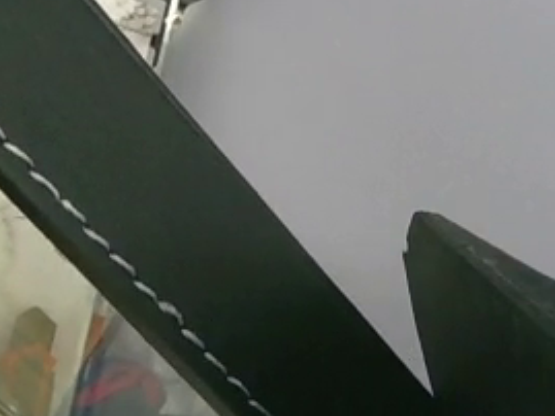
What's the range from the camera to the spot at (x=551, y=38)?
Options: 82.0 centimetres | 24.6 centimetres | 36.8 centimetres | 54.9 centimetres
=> 24.6 centimetres
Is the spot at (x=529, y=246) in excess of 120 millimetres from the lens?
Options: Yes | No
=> Yes
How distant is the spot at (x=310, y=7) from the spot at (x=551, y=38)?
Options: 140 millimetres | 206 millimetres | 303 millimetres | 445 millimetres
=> 140 millimetres
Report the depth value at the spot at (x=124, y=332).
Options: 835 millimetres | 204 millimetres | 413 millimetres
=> 413 millimetres
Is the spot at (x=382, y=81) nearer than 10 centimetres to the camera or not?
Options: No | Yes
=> No
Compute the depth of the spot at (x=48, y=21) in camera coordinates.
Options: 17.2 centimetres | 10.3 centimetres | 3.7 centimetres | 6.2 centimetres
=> 10.3 centimetres
